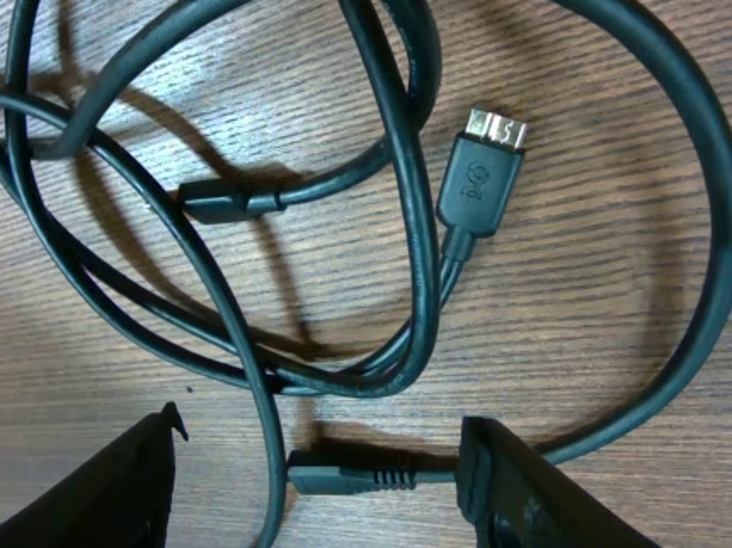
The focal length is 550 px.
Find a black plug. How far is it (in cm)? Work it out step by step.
Pixel: (487, 154)
Endpoints: (453, 259), (500, 117)
Span in pixels = √((500 − 453)² + (259 − 117)²) = 150 px
Physical span ≈ 3.4 cm
Distance from the camera = focal length × physical span / span in pixels = 550 × 3.4 / 150 = 12.5 cm
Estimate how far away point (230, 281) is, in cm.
16.6
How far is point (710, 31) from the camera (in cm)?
10.3
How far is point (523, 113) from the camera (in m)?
0.120
